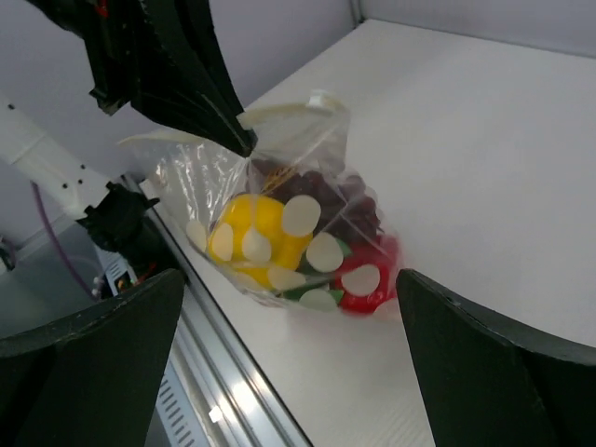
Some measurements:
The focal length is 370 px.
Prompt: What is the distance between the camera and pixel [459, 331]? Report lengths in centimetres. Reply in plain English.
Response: The distance between the lens and pixel [459, 331] is 9.5 cm.

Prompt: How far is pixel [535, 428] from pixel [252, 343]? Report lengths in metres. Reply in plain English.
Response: The Euclidean distance from pixel [535, 428] to pixel [252, 343] measures 0.432 m.

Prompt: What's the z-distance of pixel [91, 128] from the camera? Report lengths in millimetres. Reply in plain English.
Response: The estimated depth of pixel [91, 128] from the camera is 753 mm.

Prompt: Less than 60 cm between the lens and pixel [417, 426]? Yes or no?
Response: Yes.

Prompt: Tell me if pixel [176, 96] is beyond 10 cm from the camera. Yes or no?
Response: Yes.

